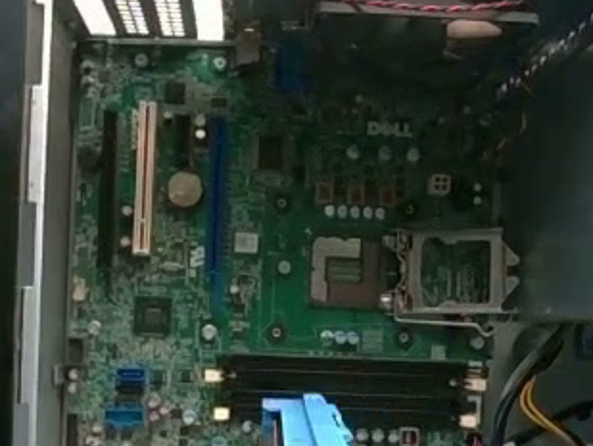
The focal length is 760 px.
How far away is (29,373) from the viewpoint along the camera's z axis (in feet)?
0.910

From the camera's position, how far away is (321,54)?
1.279ft

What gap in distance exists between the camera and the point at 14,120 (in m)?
0.283

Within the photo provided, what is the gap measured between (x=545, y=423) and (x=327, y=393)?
0.120 m

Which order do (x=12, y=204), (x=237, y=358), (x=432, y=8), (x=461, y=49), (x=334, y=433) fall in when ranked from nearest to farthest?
1. (x=334, y=433)
2. (x=12, y=204)
3. (x=432, y=8)
4. (x=461, y=49)
5. (x=237, y=358)

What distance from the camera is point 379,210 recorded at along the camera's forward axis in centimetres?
44.3

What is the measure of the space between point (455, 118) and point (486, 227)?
0.067 meters

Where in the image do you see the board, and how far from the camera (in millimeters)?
(296, 220), 445 millimeters

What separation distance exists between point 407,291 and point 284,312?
7.2cm

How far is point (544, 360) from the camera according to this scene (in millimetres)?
429

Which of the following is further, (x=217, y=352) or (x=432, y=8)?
(x=217, y=352)

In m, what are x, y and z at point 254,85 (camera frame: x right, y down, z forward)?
(-0.025, -0.078, 0.453)

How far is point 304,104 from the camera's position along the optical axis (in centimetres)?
45.3

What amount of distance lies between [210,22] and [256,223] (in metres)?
0.112

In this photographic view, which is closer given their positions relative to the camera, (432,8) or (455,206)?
(432,8)

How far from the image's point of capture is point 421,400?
1.419ft

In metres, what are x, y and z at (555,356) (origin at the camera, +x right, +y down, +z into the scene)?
(0.148, 0.076, 0.431)

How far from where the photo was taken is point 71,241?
43.3 centimetres
